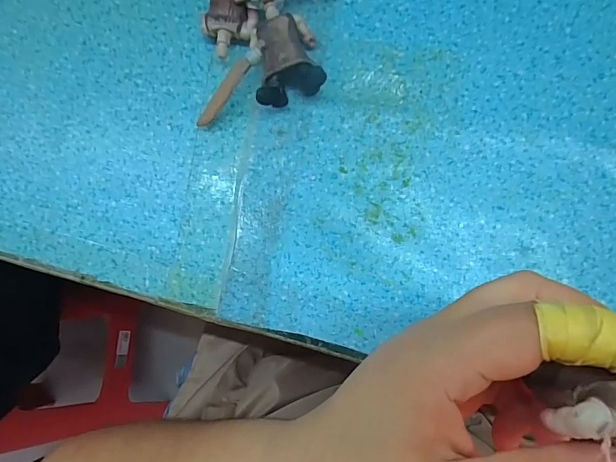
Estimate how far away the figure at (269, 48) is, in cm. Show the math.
Opposite edges: (198, 118), (326, 77)
True size ≈ 7.6 cm
Size in pixels = √((326 - 198)² + (118 - 77)²) = 134 px
Focal length ≈ 400 px
Distance from the camera = focal length × true size / size in pixels = 400 × 7.6 / 134 = 22.7 cm
